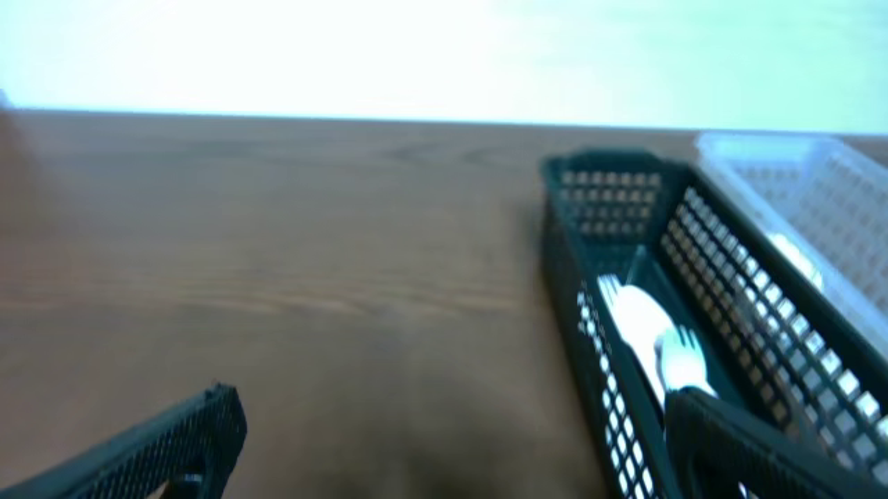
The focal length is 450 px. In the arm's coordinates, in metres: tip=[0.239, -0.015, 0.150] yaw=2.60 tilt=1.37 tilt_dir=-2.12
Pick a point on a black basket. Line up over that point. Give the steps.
Black basket: at (643, 223)
Going straight down, the gripper lands: below the picture
Offset right in the picture ≈ 0.175 m
Offset up in the picture ≈ 0.270 m
Picture right, in the arm's axes = (cos(yaw), sin(yaw)) = (cos(2.60), sin(2.60)) = (-0.857, 0.516)
Picture up, in the arm's axes = (-sin(yaw), cos(yaw)) = (-0.516, -0.857)
Move = offset right × picture right + offset up × picture up = 0.175 × (-0.857, 0.516) + 0.270 × (-0.516, -0.857) = (-0.289, -0.141) m
Goal = tip + move = (0.239, -0.015) + (-0.289, -0.141) = (-0.050, -0.156) m
Distance to move = √((-0.289)² + (-0.141)²) = 0.322 m
Lined up before moving (within 0.02 m)? 0.322 ≥ 0.02, so no
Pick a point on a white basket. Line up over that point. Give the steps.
White basket: at (809, 187)
Going straight down, the gripper lands: below the picture
Offset right in the picture ≈ 0.325 m
Offset up in the picture ≈ 0.295 m
Picture right, in the arm's axes = (cos(yaw), sin(yaw)) = (cos(2.60), sin(2.60)) = (-0.857, 0.516)
Picture up, in the arm's axes = (-sin(yaw), cos(yaw)) = (-0.516, -0.857)
Move = offset right × picture right + offset up × picture up = 0.325 × (-0.857, 0.516) + 0.295 × (-0.516, -0.857) = (-0.431, -0.085) m
Goal = tip + move = (0.239, -0.015) + (-0.431, -0.085) = (-0.192, -0.100) m
Distance to move = √((-0.431)² + (-0.085)²) = 0.439 m
Lined up before moving (within 0.02 m)? 0.439 ≥ 0.02, so no
